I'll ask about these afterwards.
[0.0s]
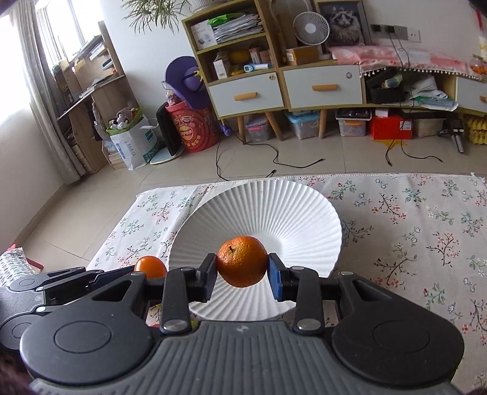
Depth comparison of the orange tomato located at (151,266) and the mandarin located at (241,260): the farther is the orange tomato.
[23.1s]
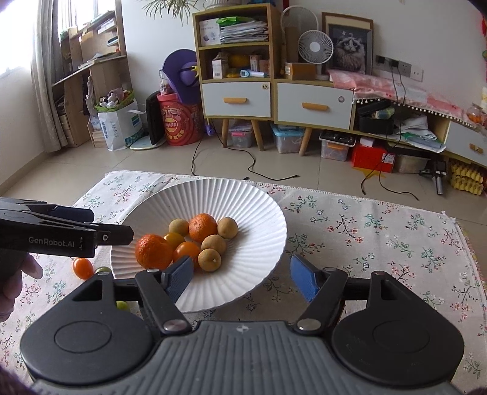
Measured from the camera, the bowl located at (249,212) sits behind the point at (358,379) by 25.8 centimeters.
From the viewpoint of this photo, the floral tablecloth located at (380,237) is 27.6 centimeters away.
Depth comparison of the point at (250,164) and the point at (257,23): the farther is the point at (250,164).
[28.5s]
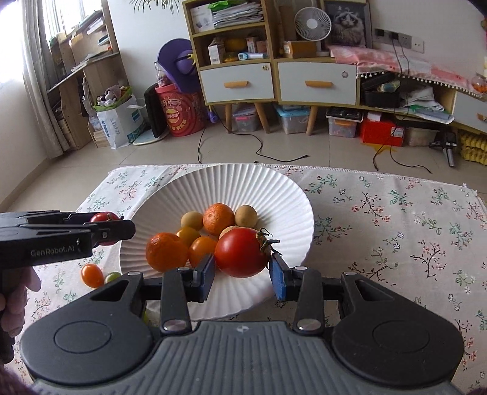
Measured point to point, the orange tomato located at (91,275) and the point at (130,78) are 171.8 centimeters apart.
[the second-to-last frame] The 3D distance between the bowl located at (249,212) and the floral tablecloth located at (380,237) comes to 19.0 centimeters.
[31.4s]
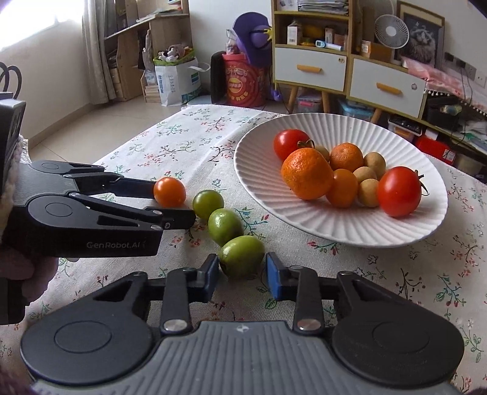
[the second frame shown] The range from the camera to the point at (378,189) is 90.4 centimeters.
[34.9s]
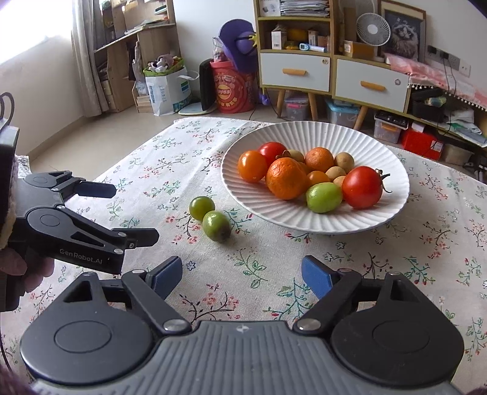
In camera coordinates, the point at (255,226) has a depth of 22.9 centimeters.
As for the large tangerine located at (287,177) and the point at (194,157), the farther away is the point at (194,157).
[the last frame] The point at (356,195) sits 18.3 centimeters from the camera.
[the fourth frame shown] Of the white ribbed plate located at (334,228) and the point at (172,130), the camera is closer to the white ribbed plate located at (334,228).
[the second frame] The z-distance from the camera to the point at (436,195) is 83.4 centimeters.
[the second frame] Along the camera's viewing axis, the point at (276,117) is 105.3 centimeters out.
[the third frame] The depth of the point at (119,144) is 143.9 centimeters.
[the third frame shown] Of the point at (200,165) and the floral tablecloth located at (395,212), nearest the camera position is the floral tablecloth located at (395,212).
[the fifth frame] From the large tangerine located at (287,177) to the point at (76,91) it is 242.5 centimeters.
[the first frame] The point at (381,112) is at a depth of 88.8 centimeters.
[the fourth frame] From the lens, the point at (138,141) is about 33.7 centimeters away.
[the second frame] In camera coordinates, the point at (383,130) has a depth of 87.8 centimeters.
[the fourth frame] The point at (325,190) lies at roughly 16.5 centimeters from the camera.
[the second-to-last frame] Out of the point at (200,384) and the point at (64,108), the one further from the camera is the point at (64,108).
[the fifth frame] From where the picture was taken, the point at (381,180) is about 17.7 centimeters away.
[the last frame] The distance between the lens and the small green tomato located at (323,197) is 19.1 centimeters.
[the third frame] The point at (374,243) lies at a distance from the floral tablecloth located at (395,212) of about 6.5 centimeters.
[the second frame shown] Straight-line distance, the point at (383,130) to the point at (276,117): 53.8 centimeters.
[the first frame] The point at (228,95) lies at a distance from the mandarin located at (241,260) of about 110.6 centimeters.
